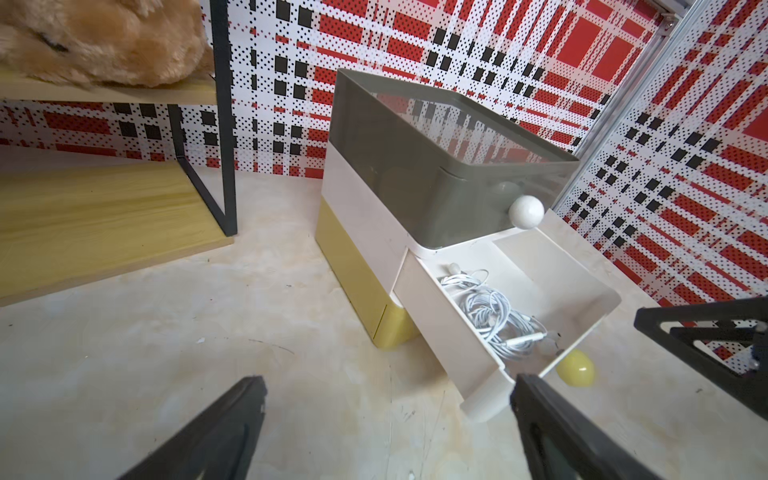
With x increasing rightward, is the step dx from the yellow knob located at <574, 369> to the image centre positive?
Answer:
no
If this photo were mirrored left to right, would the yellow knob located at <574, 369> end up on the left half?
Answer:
yes
